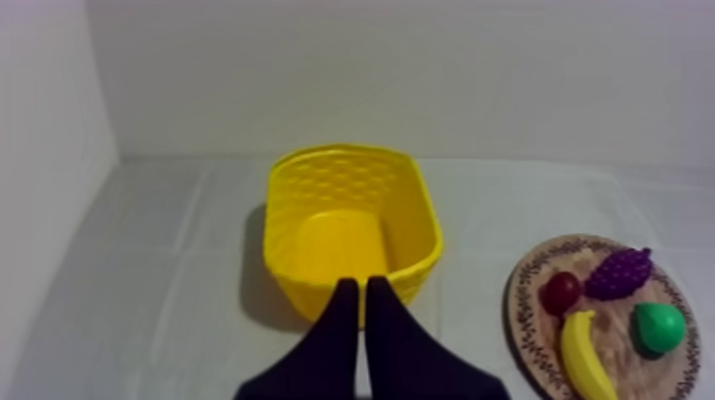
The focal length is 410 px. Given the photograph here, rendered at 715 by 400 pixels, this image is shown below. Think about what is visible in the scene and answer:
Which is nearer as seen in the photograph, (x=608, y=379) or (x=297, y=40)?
(x=608, y=379)

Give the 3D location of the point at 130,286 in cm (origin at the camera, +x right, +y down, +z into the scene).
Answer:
(-31.1, 11.4, 49.5)

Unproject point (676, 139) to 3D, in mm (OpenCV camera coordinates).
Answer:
(743, -148, 738)

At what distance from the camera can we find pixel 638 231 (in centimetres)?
62.1

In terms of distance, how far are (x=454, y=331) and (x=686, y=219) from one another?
1.967ft

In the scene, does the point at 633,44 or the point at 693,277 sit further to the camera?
the point at 633,44

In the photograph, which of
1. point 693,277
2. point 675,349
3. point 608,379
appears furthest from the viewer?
point 693,277

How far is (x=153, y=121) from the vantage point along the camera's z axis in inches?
26.25

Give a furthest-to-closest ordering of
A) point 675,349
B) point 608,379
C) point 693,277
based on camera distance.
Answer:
point 693,277
point 675,349
point 608,379

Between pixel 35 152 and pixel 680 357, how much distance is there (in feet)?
3.129

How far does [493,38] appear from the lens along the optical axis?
0.613 meters

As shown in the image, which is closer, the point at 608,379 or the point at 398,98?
the point at 608,379

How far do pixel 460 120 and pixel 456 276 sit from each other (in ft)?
0.966

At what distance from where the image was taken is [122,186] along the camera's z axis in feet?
2.109

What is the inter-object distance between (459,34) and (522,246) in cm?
34.9

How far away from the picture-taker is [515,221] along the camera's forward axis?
0.630 meters

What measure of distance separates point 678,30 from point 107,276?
1.099m

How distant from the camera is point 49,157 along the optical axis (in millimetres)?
484

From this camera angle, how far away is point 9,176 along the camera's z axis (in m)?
0.395

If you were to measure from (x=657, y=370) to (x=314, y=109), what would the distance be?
0.667 m

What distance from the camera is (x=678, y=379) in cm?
38.8

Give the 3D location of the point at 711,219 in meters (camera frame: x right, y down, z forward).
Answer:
(0.777, 0.036, 0.654)

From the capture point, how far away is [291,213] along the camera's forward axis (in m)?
0.562
